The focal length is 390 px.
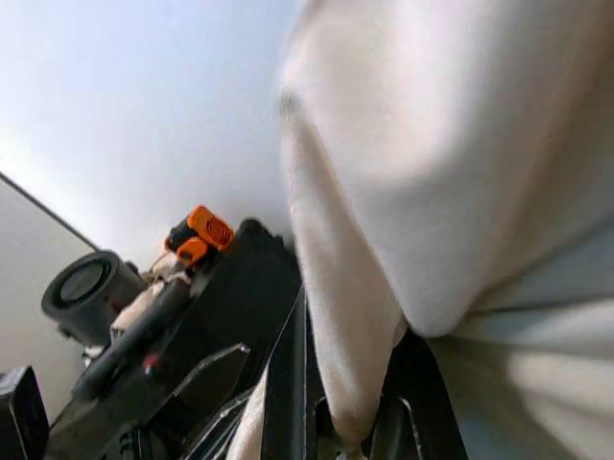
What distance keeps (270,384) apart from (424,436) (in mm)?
26

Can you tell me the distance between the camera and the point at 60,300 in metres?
0.639

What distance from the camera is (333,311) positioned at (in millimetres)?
62

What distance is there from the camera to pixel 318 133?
6.8 centimetres

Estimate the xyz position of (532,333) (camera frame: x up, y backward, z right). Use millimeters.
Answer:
(-20, -68, 40)

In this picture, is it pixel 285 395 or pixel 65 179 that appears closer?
pixel 285 395

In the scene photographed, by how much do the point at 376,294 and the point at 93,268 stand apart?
2.390ft

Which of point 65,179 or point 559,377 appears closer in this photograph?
point 559,377

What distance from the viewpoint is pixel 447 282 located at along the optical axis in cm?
6.4

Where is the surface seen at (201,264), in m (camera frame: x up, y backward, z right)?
(-0.071, -0.670, -0.180)

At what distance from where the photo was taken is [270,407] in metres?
0.063

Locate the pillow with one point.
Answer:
(433, 144)

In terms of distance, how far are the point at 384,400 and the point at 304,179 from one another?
40mm

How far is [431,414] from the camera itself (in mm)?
62

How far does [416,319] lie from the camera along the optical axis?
2.62 inches

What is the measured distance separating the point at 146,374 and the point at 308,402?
466 millimetres

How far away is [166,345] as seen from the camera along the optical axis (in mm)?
494

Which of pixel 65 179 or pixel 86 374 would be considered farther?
pixel 65 179
